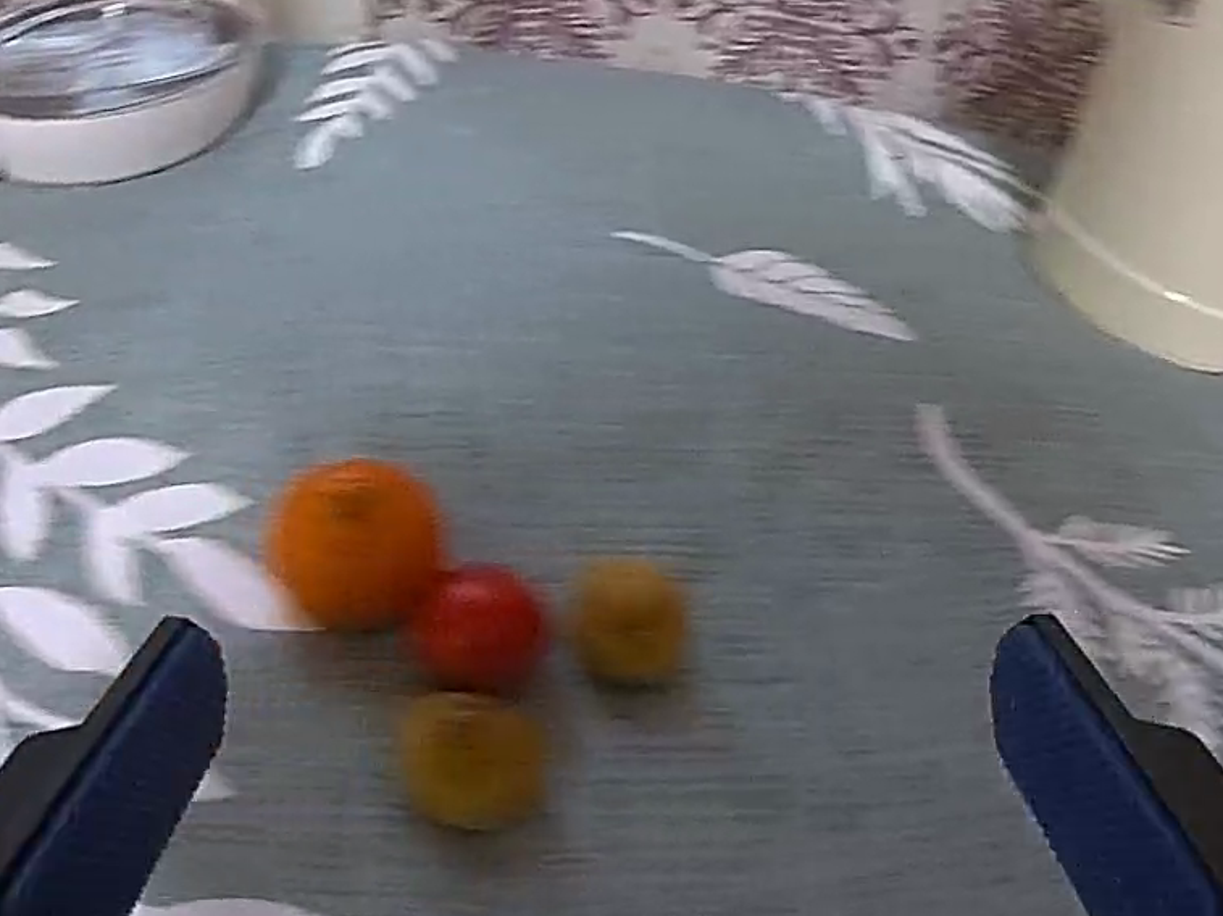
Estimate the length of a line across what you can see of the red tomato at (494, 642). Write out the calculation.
Physical size ≈ 2.6 cm
Edges: (427, 598), (533, 667)
Size in pixels = √((533 - 427)² + (667 - 598)²) = 126 px
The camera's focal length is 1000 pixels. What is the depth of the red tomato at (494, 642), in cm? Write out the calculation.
Distance = focal length × physical size / size in pixels = 1000 × 2.6 / 126 = 20.6 cm
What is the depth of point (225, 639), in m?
0.201
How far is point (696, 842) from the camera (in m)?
0.180
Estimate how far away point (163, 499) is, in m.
0.229
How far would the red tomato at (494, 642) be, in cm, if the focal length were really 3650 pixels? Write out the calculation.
Distance = focal length × physical size / size in pixels = 3650 × 2.6 / 126 = 75.3 cm
